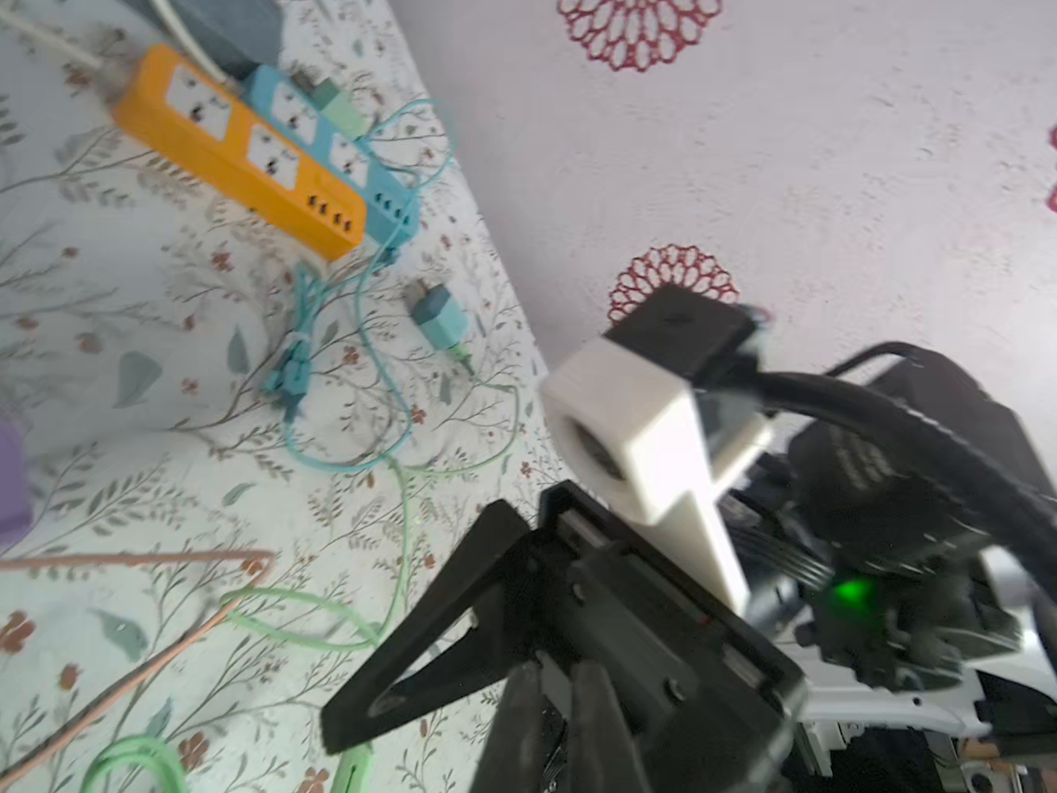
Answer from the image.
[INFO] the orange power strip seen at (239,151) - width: 5.6 cm
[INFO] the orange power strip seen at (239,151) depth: 34.8 cm
